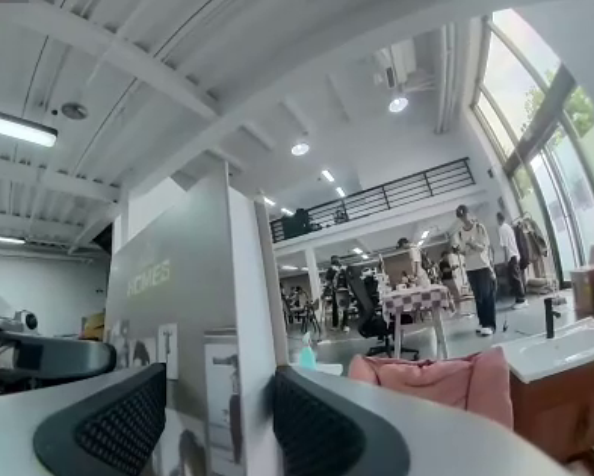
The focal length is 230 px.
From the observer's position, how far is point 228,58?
1.430 meters

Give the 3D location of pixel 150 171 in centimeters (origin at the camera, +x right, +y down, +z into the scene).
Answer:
(-151.0, -75.4, 205.0)

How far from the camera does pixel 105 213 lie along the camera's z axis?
2.492 metres

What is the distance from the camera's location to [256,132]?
21.806ft

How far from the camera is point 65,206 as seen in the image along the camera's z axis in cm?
230.6

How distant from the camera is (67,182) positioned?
1775 mm

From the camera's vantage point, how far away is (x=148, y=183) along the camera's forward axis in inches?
86.84

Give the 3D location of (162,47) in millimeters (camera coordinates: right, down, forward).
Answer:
(-807, -1359, 1141)

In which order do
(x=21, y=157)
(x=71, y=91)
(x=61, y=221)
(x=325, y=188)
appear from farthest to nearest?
(x=325, y=188) → (x=61, y=221) → (x=21, y=157) → (x=71, y=91)

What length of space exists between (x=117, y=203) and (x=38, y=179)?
1056 mm

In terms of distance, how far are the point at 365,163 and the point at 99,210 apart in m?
6.956

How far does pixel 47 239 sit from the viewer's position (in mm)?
2768

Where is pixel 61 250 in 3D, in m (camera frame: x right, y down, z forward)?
(-4.786, 0.165, 3.074)

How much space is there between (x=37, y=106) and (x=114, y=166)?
3.763 feet

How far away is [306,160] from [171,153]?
6.165 m

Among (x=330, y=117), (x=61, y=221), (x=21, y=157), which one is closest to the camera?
(x=21, y=157)

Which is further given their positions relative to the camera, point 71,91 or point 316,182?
point 316,182

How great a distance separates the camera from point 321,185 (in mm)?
7817

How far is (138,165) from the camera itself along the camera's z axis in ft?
7.072

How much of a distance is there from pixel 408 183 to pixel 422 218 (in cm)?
102.1

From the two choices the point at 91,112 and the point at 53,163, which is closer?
the point at 91,112

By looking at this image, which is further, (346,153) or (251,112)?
(346,153)

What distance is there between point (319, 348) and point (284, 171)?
5.984 metres
